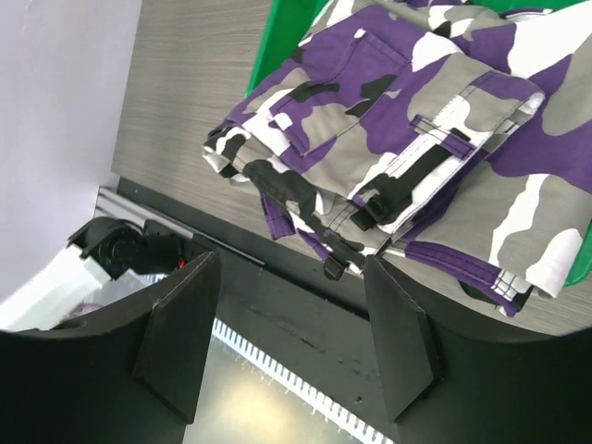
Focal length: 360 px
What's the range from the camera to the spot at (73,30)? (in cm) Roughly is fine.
I'd say 66 cm.
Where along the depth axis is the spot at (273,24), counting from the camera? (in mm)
About 423 mm.
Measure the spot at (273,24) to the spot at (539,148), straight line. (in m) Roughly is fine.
roughly 0.32 m
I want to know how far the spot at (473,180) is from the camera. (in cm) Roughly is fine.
Looks like 26 cm.
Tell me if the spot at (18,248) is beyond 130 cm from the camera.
no
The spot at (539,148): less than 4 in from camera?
no
